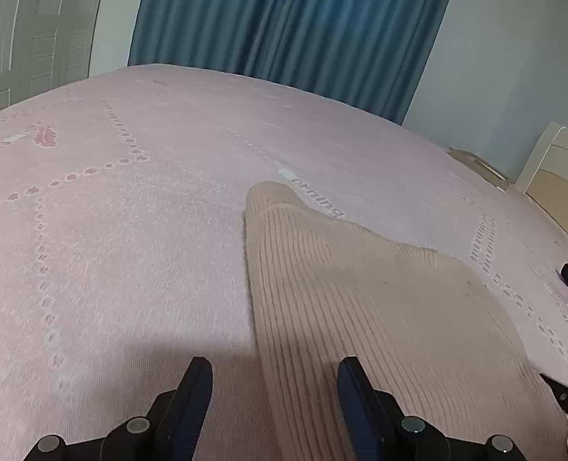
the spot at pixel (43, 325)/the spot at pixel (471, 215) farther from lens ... the spot at pixel (471, 215)
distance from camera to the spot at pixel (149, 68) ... 118.1 centimeters
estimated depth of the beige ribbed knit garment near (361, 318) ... 16.5 centimeters
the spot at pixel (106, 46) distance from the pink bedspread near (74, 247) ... 246.0 centimeters
